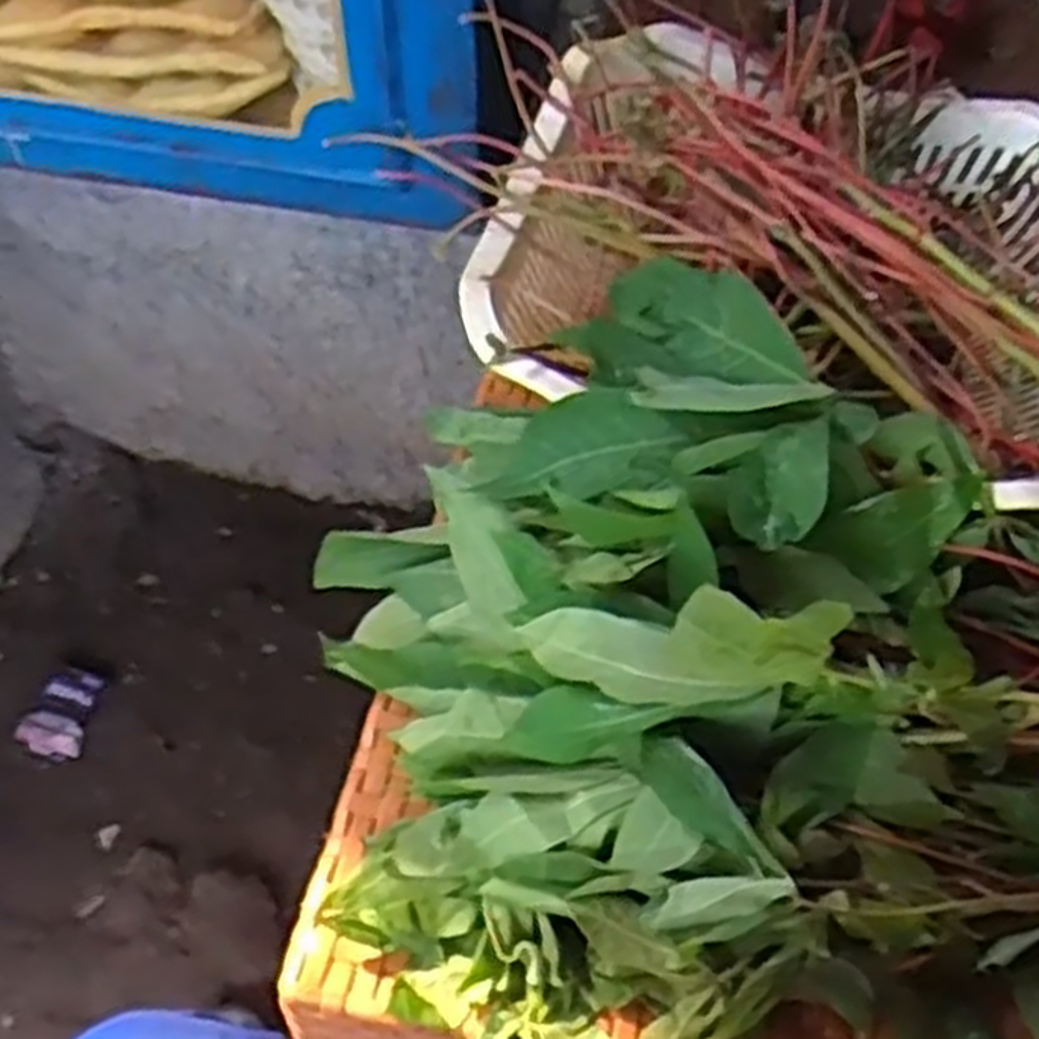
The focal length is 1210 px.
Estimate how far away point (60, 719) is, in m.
1.25
